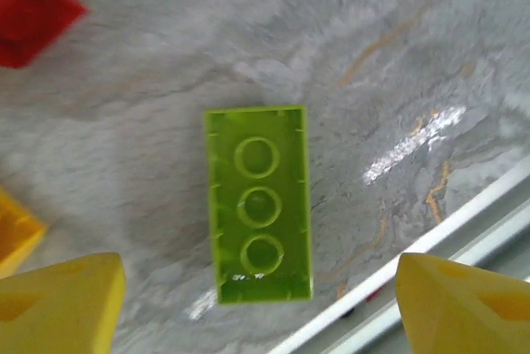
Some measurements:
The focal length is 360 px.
To give the yellow lego at column 1, row 234 more sideways clearance from the green lego at column 259, row 198, which way should the yellow lego at column 1, row 234 be slid in the image, left or right? left
If the robot pushed the green lego at column 259, row 198 sideways toward the red lego at column 15, row 12, would it push to the left or right, as seen by the camera? left
Treating the image as a 2D array with row 0 at the bottom, is the yellow lego at column 1, row 234 in a higher-numbered row than the red lego at column 15, row 12? no
With y measured upward from the image's bottom edge, which of the red lego at column 15, row 12 or the yellow lego at column 1, row 234 comes first when sorting by y ascending? the yellow lego
